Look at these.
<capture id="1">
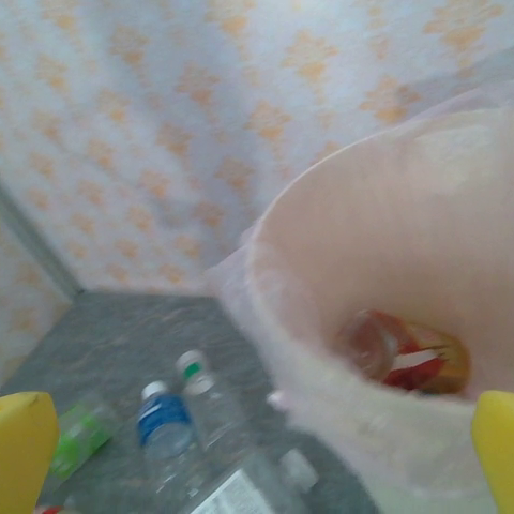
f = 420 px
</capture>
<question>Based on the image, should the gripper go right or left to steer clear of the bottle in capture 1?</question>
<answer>right</answer>
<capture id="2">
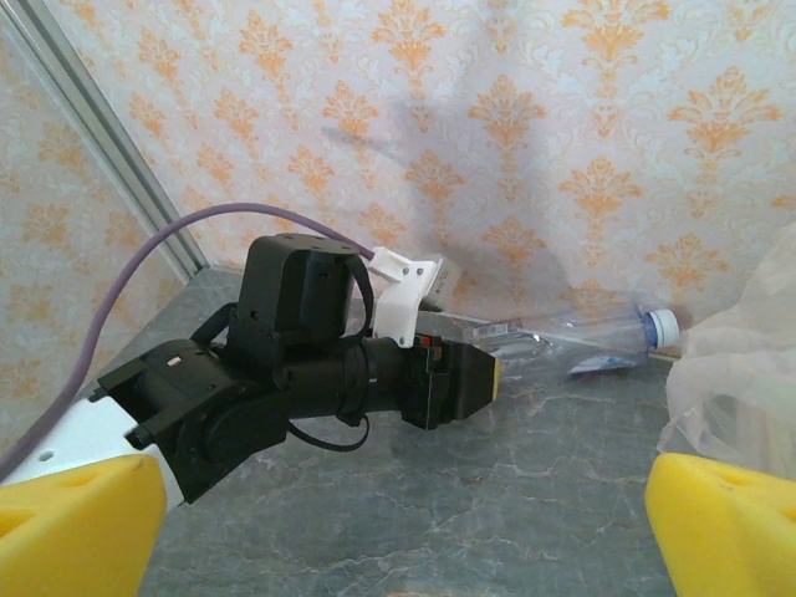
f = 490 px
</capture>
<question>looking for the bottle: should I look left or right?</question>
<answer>right</answer>
